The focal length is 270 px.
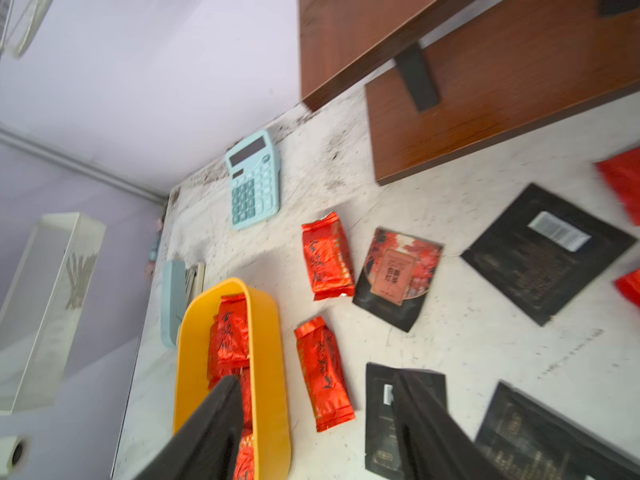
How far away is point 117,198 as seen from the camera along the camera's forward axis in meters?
0.724

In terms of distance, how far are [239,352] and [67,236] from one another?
0.490 m

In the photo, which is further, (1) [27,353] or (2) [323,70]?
(1) [27,353]

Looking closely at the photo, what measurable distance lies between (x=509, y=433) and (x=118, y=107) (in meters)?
0.713

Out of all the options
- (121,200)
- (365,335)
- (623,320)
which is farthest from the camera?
(121,200)

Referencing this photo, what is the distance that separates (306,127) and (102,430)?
77.7 cm

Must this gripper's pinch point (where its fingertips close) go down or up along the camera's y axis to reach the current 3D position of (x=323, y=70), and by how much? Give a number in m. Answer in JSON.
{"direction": "up", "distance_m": 0.172}

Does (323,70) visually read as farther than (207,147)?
No

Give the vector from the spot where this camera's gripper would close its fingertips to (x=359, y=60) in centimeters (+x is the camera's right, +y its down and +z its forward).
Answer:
(2.9, -16.7, 9.1)

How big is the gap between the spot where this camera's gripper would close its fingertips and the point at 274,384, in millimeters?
260

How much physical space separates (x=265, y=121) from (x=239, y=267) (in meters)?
0.275

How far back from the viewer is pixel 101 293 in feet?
2.170

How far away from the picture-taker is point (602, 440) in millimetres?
187

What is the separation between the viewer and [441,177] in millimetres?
299

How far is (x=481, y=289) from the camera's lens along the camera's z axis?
250 millimetres

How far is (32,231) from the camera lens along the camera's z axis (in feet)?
1.898

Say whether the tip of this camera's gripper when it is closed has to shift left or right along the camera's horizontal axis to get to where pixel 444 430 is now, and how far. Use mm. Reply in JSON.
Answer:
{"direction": "right", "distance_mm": 29}

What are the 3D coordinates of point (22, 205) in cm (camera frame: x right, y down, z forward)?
(-65.3, -7.0, 57.3)

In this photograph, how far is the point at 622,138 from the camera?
0.717ft

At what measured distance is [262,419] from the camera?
288 mm

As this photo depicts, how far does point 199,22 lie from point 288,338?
1.395ft

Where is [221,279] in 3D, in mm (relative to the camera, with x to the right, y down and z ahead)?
(-185, 68, 499)

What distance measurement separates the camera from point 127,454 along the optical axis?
0.534 m

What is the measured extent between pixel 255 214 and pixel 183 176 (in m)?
0.372

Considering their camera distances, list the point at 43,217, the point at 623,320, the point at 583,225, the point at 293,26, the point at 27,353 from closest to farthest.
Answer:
the point at 623,320 → the point at 583,225 → the point at 293,26 → the point at 27,353 → the point at 43,217

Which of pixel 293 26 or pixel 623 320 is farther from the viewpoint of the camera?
pixel 293 26

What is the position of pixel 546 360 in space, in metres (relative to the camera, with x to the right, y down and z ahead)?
(0.174, 0.086, 0.213)
